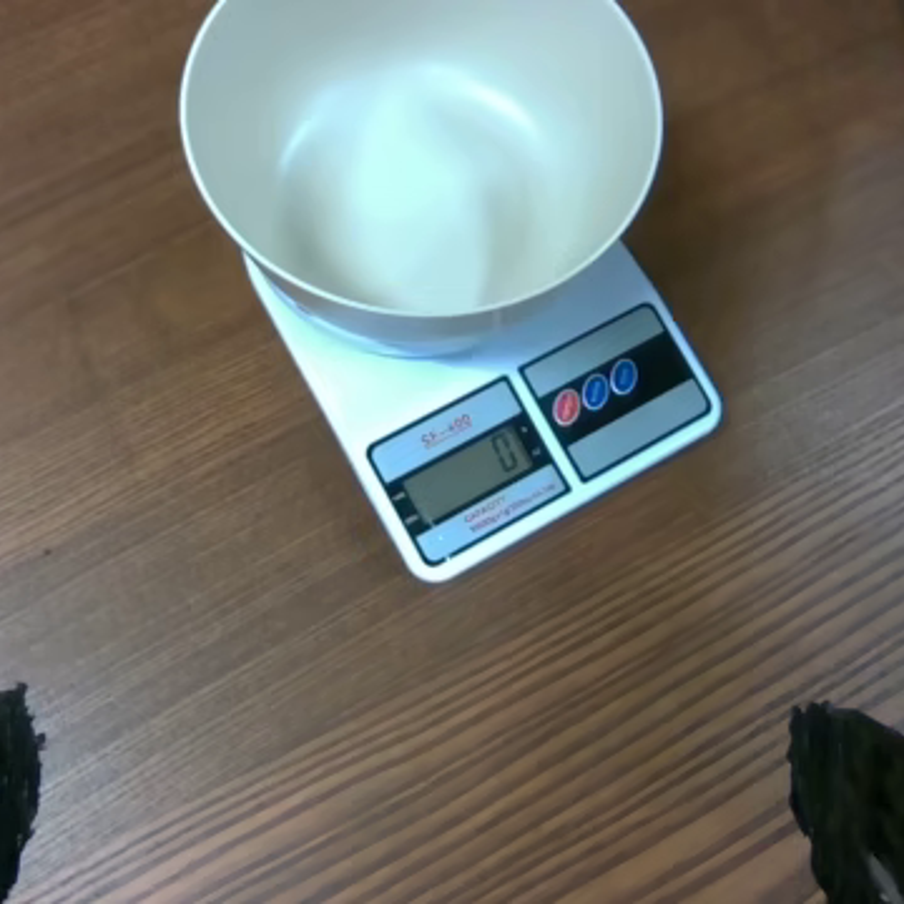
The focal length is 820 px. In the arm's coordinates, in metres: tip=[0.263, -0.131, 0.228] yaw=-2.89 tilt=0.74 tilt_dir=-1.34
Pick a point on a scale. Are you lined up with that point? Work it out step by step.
Scale: at (495, 435)
Going straight down, the gripper lands at: (418, 710)
Offset right in the image ≈ 0.030 m
Offset up in the image ≈ 0.108 m
Image right, in the arm's axes = (cos(yaw), sin(yaw)) = (cos(-2.89), sin(-2.89)) = (-0.969, -0.249)
Image up, in the arm's axes = (-sin(yaw), cos(yaw)) = (0.249, -0.969)
Move = offset right × image right + offset up × image up = 0.030 × (-0.969, -0.249) + 0.108 × (0.249, -0.969) = (-0.002, -0.112) m
New position = tip + move = (0.263, -0.131) + (-0.002, -0.112) = (0.261, -0.243) m
Length of the move = √((-0.002)² + (-0.112)²) = 0.112 m
Lined up (within 0.02 m)? 0.112 ≥ 0.02, so no
